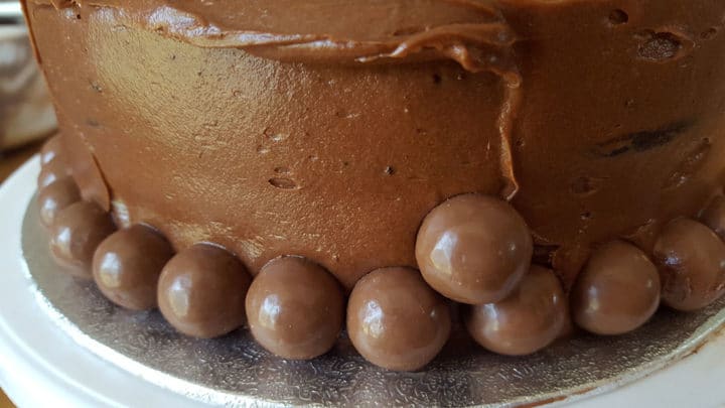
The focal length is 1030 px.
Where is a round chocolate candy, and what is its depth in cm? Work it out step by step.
Position in the image: (473, 249)
Endpoints: (415, 249), (533, 248)
Span in pixels = √((533 - 415)² + (249 - 248)²) = 118 px
Real span ≈ 1.8 cm
Depth = focal length · real span / span in pixels = 1030 · 1.8 / 118 = 15.7 cm
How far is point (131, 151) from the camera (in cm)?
18.1
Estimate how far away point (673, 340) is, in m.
0.17
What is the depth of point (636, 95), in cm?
16.2
